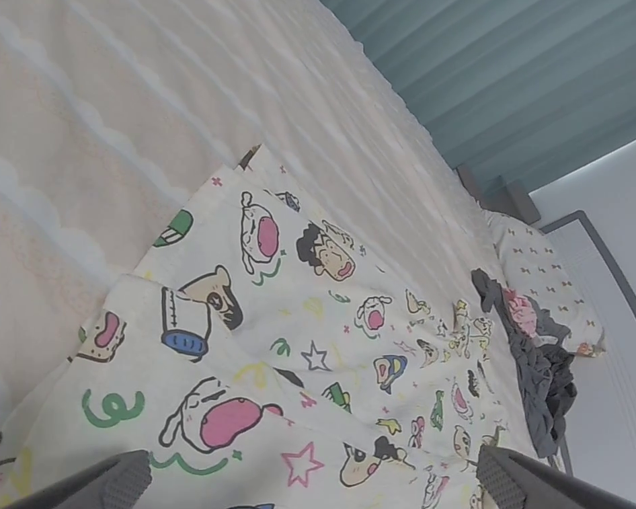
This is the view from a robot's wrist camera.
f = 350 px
> Not the pixel distance, the real one: how far is point <63, 11> from point <602, 322>? (Unit: mm) Digits only.
1655
> What's the distance from my viewpoint to point <343, 333>? (Unit: mm) Digits only.
273
> Identify the one closer to the camera: point <72, 75> or point <602, 322>.
point <72, 75>
> What's the depth of point <438, 26> in this frame? (Unit: mm) Digits only.
1296
> Estimate the distance that separates point <312, 317> and point <343, 333>. (Unit: mm) Digits only.
41
> Does point <202, 134> fall at a range of less than 100 mm from the camera? Write 1 for yes and 0 for no.
0
> distance point <72, 75> and point <202, 134>
(Unit: mm) Digits only.
105
> Let me know the depth of point <63, 11>. (Unit: mm) Digits only.
195
